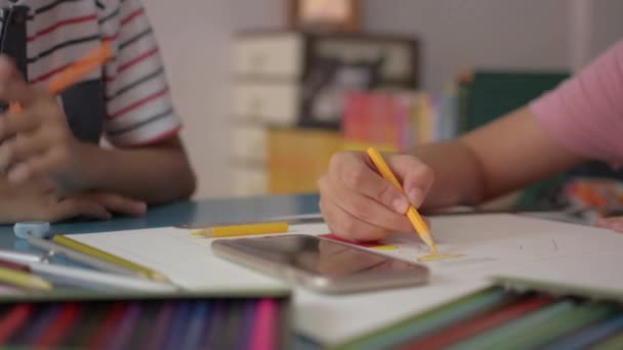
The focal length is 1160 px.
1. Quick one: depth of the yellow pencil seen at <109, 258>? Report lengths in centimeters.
75.5
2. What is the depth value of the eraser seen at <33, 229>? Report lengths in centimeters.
87.8
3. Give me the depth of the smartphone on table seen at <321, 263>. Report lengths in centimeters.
73.3
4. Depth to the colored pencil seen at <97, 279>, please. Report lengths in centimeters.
71.0
